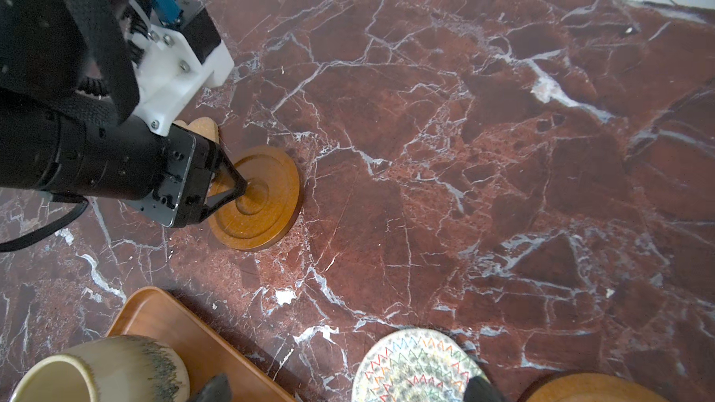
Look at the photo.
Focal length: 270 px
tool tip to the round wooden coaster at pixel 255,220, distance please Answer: 0.210 meters
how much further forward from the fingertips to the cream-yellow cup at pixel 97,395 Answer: 0.050 meters
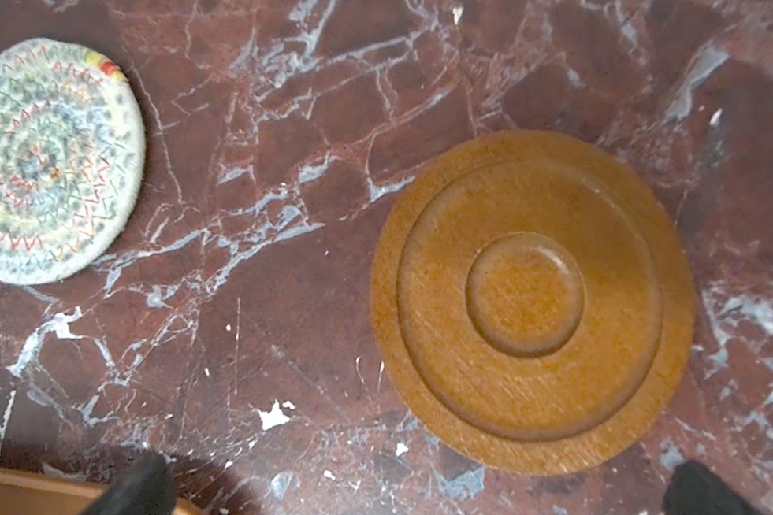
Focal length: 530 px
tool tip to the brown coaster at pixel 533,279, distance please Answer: 0.107 meters
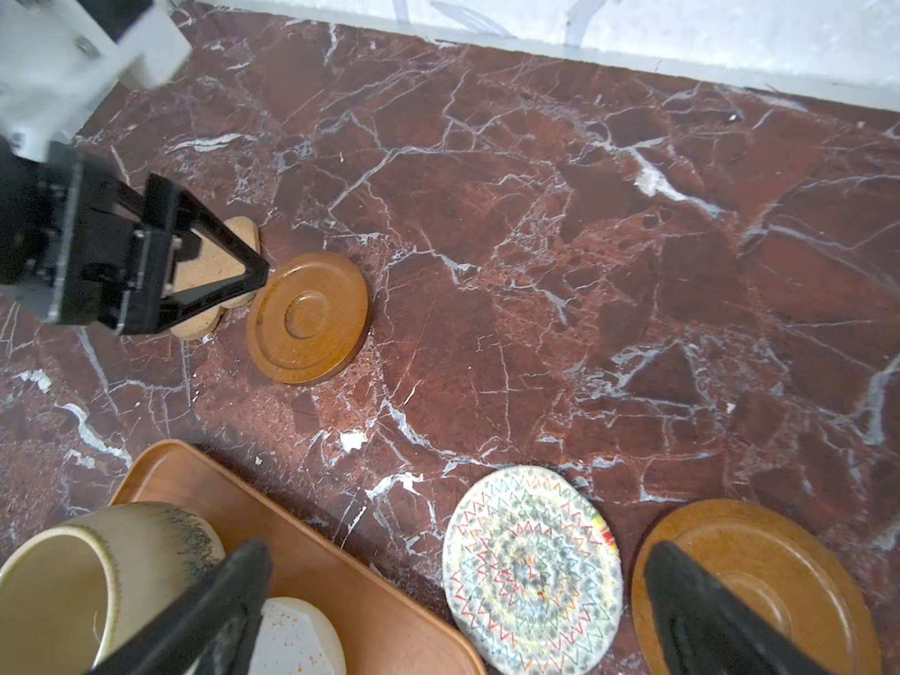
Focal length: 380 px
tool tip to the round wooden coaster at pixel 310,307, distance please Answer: 0.266 meters
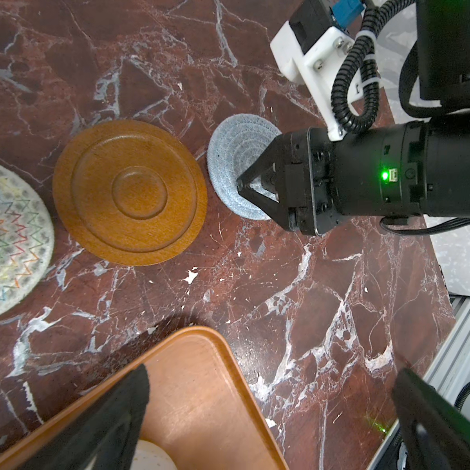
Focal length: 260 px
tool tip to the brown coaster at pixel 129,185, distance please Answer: 0.184 meters
